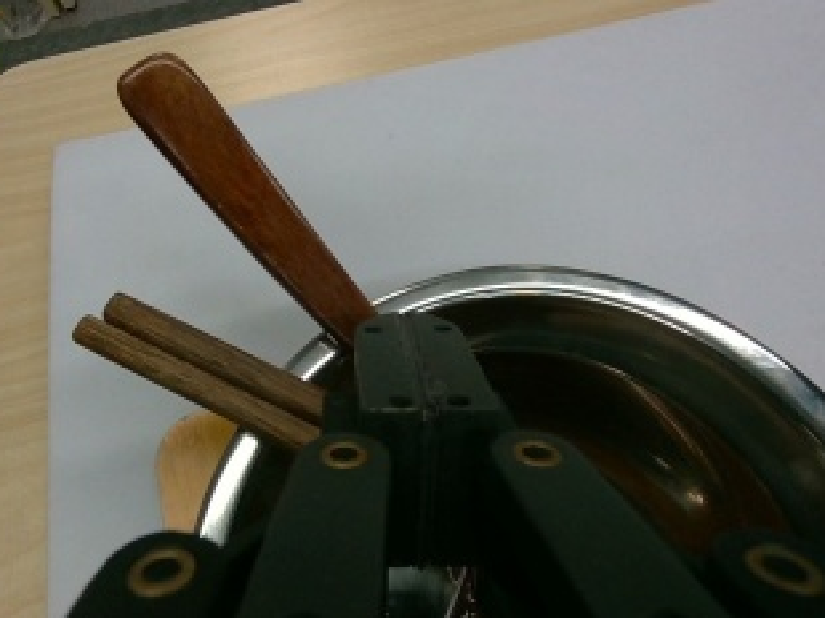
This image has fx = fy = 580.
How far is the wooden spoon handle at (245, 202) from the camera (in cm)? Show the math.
Real size ≈ 1.4 cm
Endpoints: (224, 221), (273, 180)
Size in the image = √((273 - 224)² + (221 - 180)²) = 64 px
Distance from the camera = focal length × real size / size in the image = 580 × 1.4 / 64 = 12.7 cm
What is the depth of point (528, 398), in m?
0.137
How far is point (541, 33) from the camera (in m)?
0.272
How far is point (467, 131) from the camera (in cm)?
22.1
